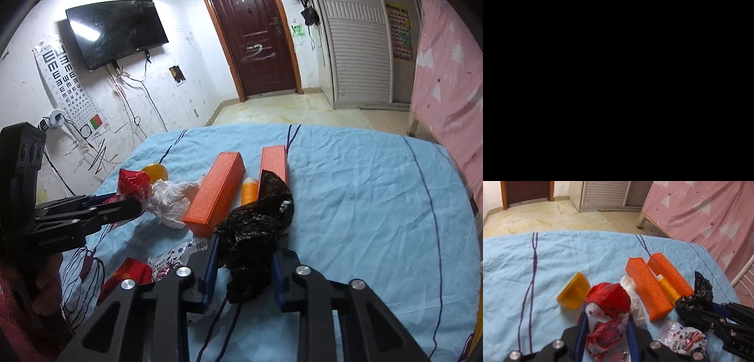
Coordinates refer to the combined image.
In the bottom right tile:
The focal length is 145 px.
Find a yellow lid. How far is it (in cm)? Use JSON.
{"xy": [573, 292], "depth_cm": 14.1}
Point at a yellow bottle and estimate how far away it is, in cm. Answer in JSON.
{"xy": [666, 286], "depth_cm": 19.7}
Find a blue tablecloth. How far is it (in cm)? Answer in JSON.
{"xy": [499, 300], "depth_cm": 14.1}
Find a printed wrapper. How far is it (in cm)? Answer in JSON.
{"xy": [684, 340], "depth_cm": 13.0}
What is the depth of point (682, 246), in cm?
31.5
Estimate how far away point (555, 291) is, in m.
0.170
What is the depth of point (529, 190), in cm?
172.6
